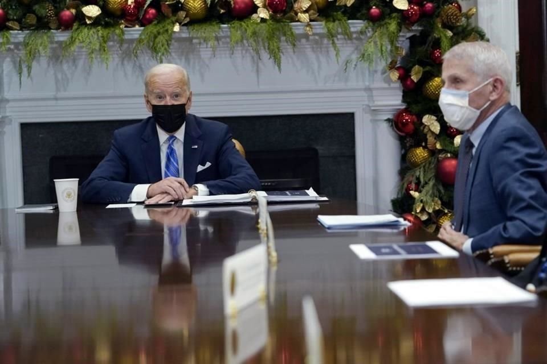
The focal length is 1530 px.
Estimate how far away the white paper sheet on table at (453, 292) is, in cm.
232.9
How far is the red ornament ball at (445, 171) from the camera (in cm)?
813.2
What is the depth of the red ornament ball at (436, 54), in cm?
843.8
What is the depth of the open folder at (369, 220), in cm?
387.3
